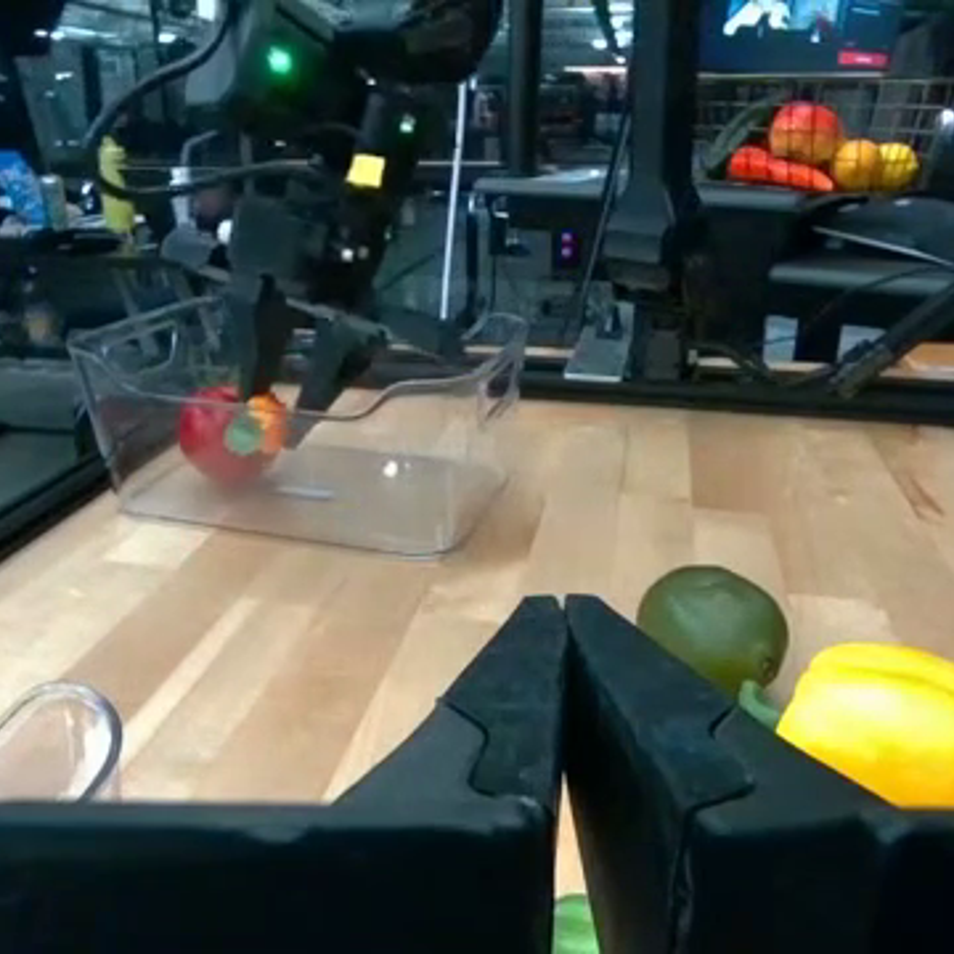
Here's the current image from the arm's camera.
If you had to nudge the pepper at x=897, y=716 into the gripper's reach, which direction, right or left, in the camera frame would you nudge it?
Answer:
Left
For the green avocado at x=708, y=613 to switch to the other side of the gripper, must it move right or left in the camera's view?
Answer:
Left
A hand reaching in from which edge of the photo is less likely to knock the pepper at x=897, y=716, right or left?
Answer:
Left
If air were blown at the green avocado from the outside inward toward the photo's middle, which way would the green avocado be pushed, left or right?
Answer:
Left
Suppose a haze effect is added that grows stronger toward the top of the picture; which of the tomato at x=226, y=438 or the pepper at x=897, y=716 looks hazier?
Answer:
The tomato
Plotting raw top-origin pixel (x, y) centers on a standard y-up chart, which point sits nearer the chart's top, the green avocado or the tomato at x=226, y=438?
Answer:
The green avocado
